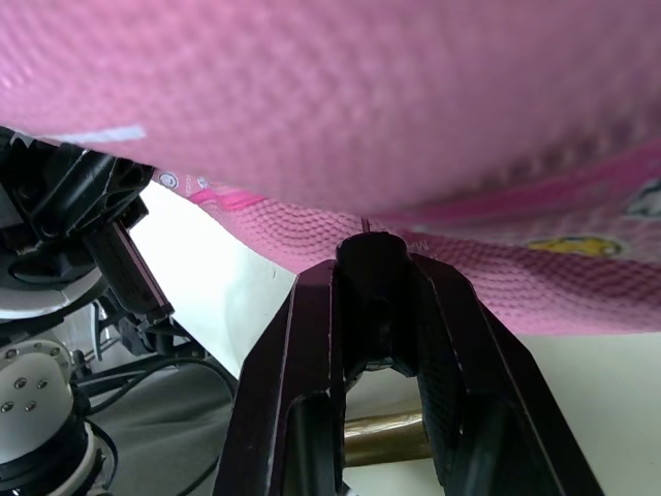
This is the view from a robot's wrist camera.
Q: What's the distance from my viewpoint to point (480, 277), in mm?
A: 107
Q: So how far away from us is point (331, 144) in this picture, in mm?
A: 65
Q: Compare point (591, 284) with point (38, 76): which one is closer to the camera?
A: point (38, 76)
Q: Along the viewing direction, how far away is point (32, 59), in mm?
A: 62
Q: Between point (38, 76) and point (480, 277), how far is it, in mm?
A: 103
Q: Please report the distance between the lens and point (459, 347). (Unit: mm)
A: 64
